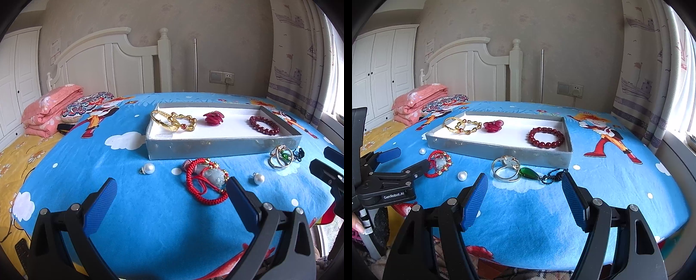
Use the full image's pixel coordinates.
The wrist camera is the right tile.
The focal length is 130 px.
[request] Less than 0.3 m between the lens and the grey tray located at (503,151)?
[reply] yes
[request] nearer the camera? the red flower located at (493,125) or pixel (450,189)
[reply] pixel (450,189)
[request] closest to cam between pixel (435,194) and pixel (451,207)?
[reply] pixel (451,207)
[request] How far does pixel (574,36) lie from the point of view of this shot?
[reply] 0.618 m
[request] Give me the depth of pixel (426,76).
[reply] 1.221 m
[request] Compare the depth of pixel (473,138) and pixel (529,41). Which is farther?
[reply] pixel (529,41)
